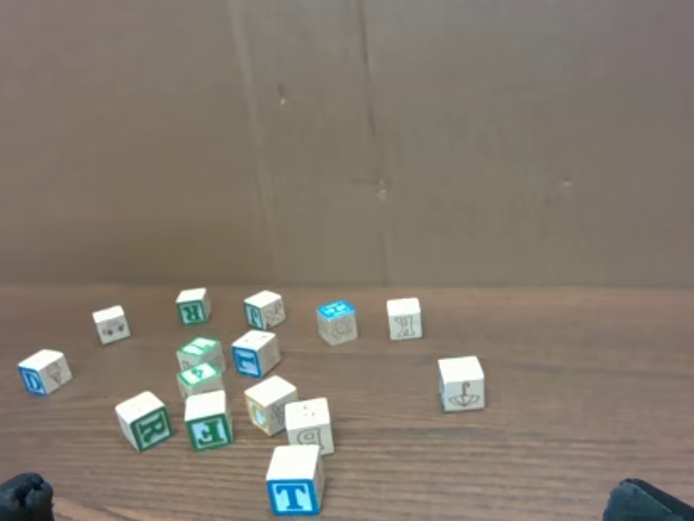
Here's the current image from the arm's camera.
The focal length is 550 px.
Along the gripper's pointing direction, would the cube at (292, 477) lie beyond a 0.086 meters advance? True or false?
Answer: True
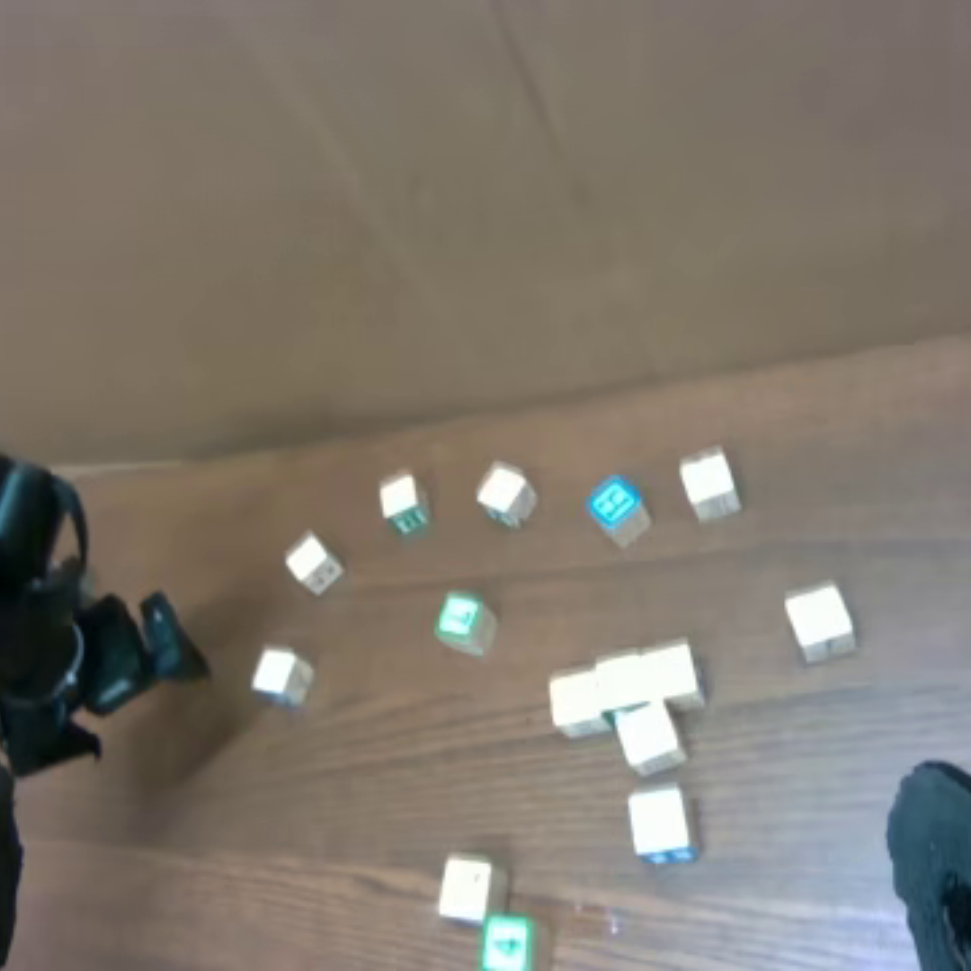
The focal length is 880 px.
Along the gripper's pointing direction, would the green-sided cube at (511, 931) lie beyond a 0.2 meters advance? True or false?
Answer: True
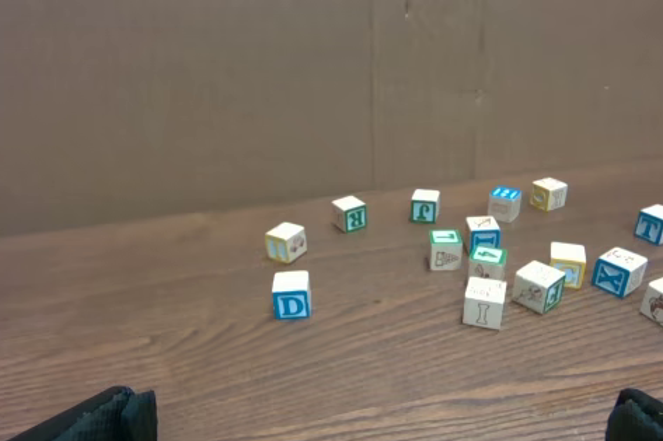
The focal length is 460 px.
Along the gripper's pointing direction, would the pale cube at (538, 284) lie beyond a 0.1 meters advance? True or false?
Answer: True
